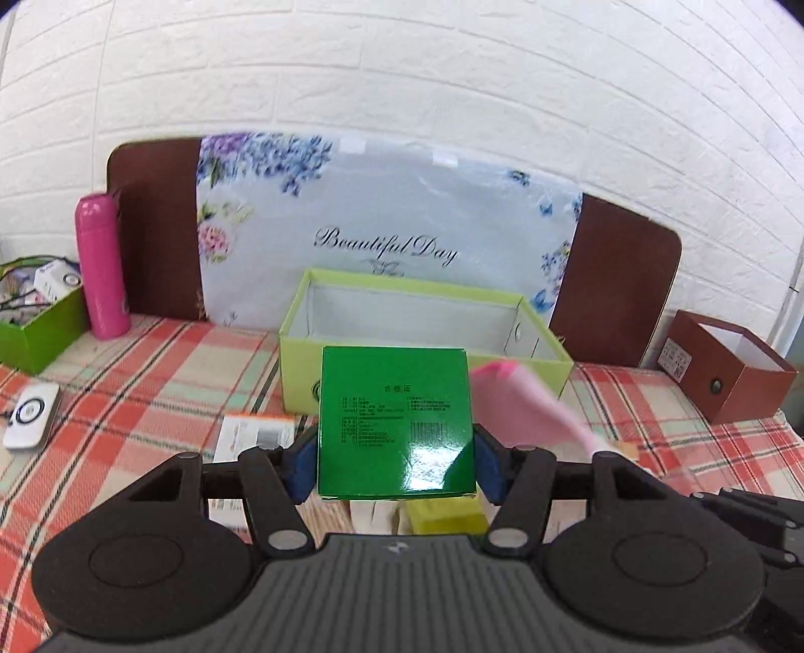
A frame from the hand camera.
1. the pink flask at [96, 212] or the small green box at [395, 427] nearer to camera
The small green box sits closer.
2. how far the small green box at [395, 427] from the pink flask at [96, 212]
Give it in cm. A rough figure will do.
Looks like 47 centimetres.
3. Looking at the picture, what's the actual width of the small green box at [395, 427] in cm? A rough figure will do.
About 6 centimetres.
